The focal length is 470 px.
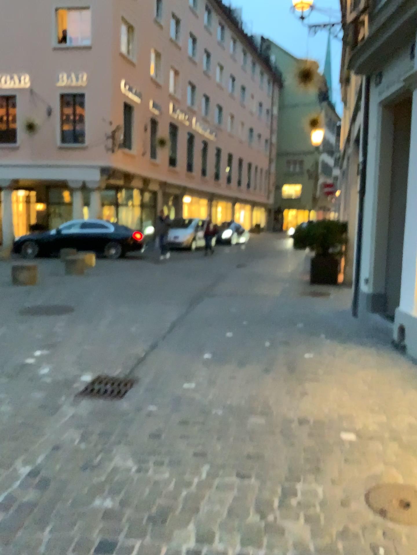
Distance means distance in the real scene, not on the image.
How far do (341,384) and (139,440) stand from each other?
179cm

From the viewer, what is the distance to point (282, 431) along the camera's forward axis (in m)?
2.93

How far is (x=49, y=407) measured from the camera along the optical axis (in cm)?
329

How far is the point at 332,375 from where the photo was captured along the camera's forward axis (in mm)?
4023

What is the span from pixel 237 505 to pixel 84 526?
67 cm

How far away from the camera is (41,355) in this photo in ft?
14.7

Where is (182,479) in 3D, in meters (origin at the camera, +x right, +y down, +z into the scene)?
(-0.13, 1.06, 2.37)

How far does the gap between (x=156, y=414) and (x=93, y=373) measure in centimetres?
108

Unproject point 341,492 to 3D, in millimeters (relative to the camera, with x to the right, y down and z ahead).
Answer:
(643, 1066, 2252)

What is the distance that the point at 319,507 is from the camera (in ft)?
6.97

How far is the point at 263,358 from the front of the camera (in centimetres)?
455

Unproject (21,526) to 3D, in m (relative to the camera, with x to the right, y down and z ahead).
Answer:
(-0.79, 1.09, 1.99)

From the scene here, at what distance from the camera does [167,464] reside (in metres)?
2.54

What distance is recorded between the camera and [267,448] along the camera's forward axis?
2703 mm

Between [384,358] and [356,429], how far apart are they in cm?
177

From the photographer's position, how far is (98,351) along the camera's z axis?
4.72 m

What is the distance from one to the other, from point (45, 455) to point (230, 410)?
1.26 m
